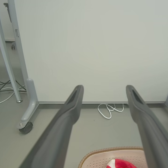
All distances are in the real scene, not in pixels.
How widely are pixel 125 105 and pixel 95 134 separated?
1.174 ft

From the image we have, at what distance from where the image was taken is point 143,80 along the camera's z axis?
0.70m

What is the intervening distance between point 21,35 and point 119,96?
0.67 m

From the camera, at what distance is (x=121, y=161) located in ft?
1.42

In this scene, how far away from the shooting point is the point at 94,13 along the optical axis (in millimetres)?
542

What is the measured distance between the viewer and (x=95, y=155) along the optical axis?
0.42m

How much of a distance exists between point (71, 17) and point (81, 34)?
0.292 feet

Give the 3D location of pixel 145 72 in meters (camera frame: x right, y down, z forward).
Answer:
(0.388, -0.075, 0.669)

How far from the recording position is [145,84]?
71.1 centimetres

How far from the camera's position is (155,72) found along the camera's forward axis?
0.66 meters

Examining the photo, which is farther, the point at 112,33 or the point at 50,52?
the point at 50,52

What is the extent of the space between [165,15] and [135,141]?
0.71m

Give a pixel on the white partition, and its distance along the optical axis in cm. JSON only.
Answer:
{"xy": [99, 46], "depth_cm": 61.7}

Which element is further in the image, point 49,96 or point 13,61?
point 13,61

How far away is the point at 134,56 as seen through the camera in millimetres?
625

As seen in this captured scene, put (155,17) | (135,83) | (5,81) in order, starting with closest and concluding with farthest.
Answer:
1. (155,17)
2. (135,83)
3. (5,81)

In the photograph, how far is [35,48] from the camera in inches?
25.57

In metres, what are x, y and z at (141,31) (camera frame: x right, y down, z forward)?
(0.307, -0.283, 0.556)
